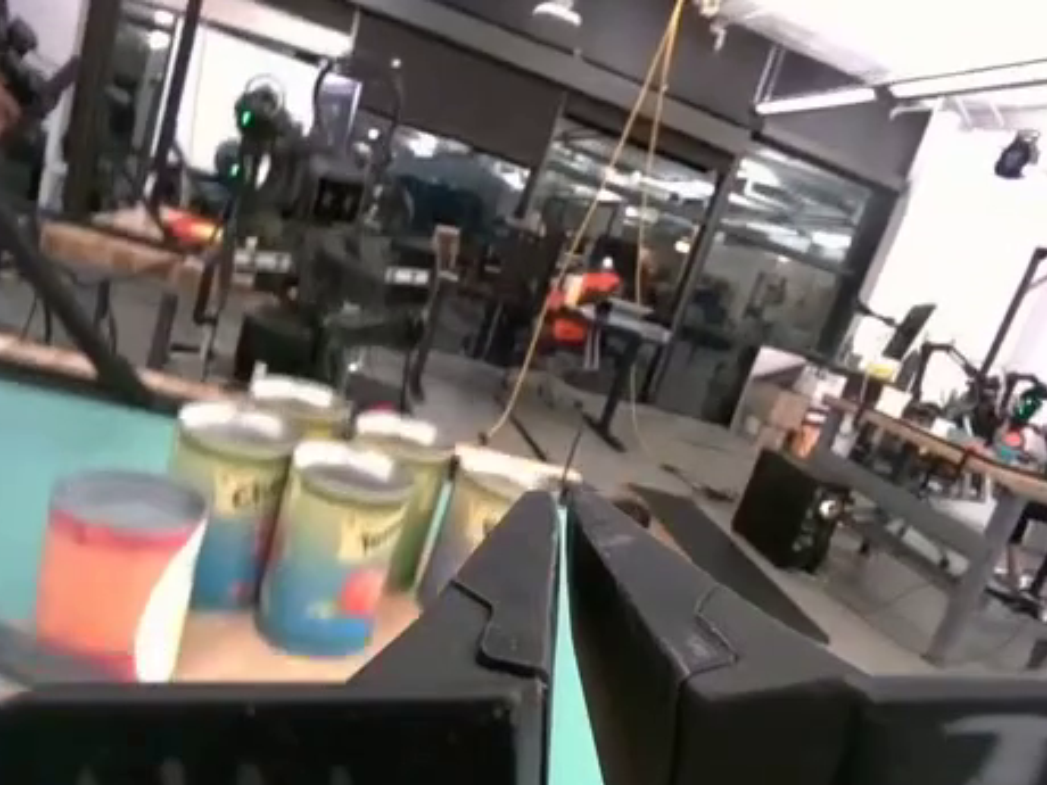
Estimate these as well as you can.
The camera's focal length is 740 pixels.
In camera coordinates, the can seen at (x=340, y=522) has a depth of 36.0 centimetres.
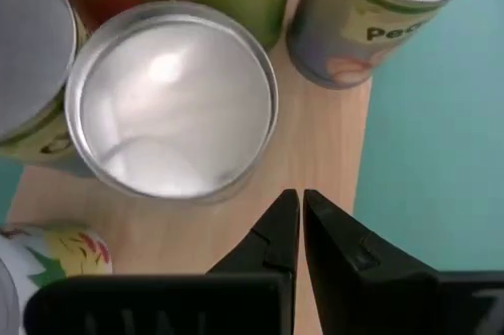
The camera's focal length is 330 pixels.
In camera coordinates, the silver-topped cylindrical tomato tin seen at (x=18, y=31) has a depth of 10.5 centimetres.
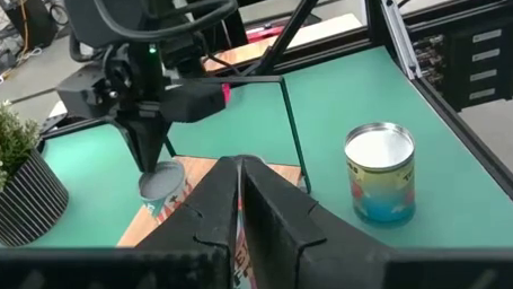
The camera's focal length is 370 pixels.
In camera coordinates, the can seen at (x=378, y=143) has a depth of 37.5 centimetres.
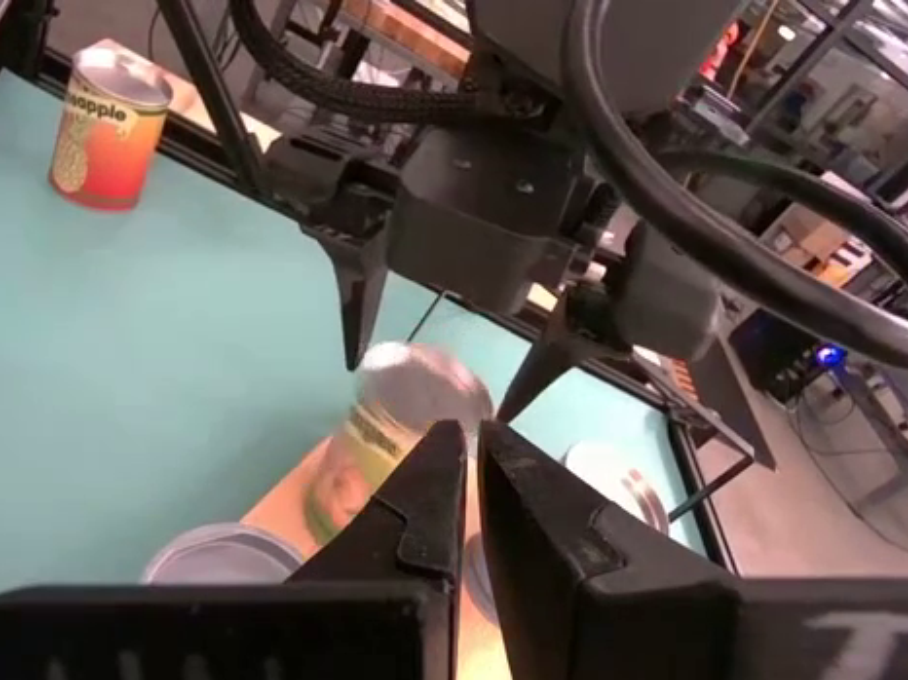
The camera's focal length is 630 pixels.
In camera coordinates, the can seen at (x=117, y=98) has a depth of 43.5 centimetres.
